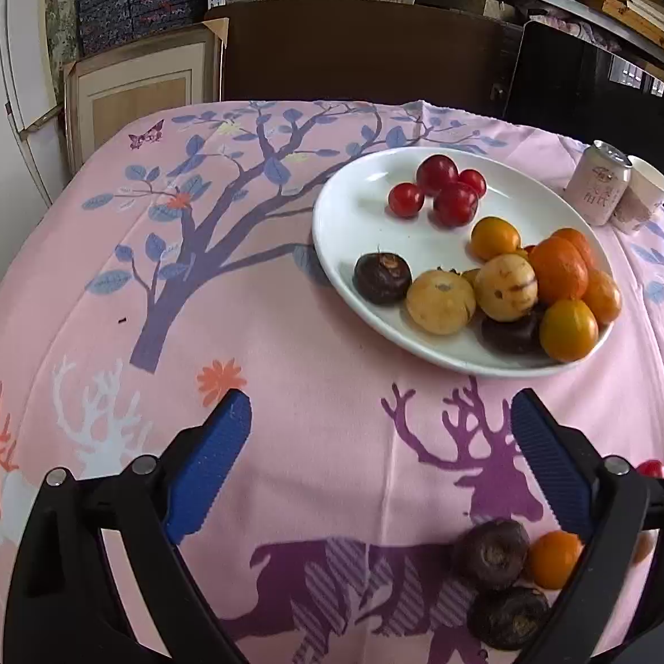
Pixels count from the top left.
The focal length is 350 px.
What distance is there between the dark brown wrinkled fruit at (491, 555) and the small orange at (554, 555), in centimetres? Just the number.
3.6
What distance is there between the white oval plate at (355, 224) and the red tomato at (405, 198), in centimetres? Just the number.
4.9
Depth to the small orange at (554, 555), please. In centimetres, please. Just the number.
12.8
